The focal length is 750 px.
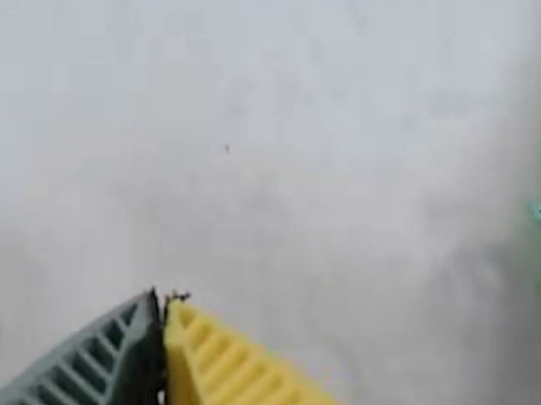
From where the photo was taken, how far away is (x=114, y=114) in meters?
0.209

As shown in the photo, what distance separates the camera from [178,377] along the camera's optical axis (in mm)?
118

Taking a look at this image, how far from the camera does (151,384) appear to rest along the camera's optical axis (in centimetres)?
12.0

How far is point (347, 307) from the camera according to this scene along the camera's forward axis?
19.6cm

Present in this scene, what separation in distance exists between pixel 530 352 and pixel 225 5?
124mm

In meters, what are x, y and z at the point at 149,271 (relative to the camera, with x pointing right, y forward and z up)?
(-0.032, 0.198, -0.018)

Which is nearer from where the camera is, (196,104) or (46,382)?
(46,382)

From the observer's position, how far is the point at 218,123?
20.9cm

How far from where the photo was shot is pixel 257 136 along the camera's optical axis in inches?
8.20

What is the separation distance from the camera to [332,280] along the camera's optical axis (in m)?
0.198

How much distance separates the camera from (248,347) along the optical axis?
0.118 meters

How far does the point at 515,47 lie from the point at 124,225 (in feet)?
0.388

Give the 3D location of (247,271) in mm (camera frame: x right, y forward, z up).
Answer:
(-6, 198, -18)

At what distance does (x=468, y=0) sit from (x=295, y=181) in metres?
0.072

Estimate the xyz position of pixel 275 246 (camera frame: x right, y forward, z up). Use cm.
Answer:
(0.1, 20.0, -1.2)

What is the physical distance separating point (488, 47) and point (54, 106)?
122 millimetres

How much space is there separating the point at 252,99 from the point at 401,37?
0.046 m

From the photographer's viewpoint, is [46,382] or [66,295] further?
[66,295]

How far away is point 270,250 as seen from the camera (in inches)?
7.87

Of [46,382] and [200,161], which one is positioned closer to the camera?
[46,382]

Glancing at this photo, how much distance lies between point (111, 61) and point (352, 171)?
0.247 feet
